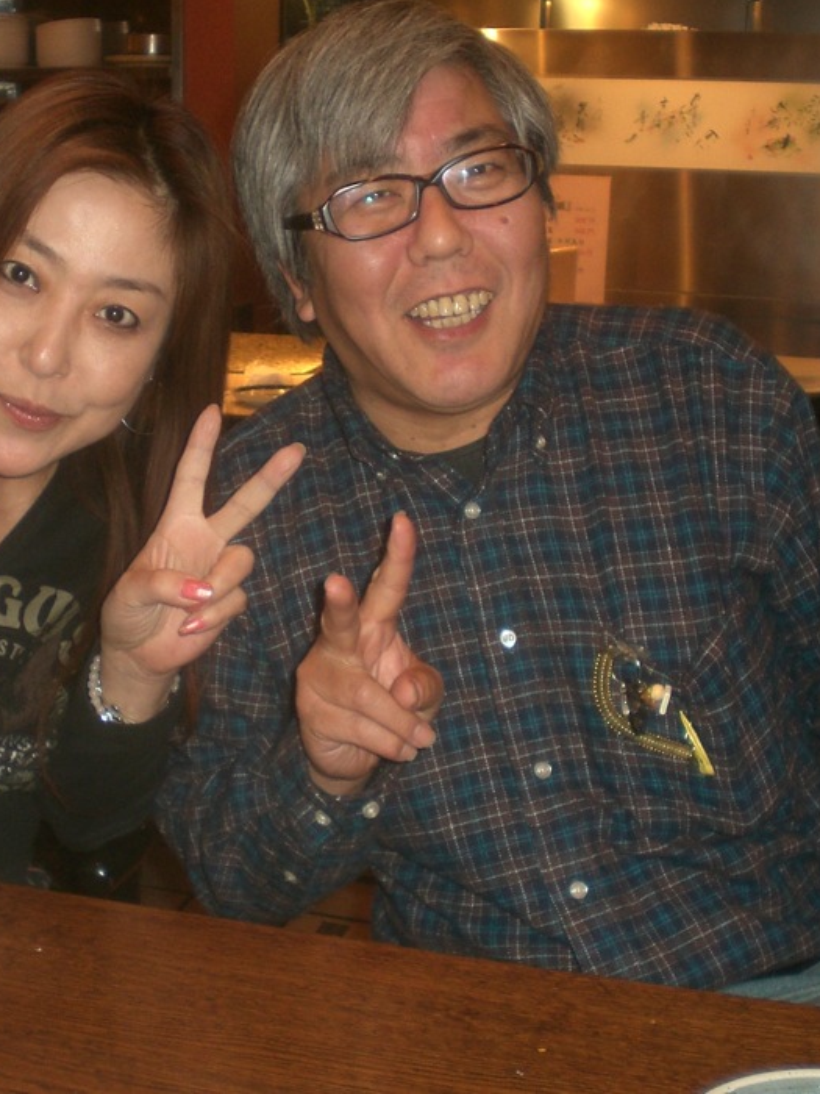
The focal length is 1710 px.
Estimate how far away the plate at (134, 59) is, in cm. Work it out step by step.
Endpoints: (103, 59), (172, 62)
Real size ≈ 18.1 cm
Size in the image = √((172 - 103)² + (62 - 59)²) = 69 px
Depth = focal length · real size / size in the image = 1710 · 18.1 / 69 = 448.6 cm
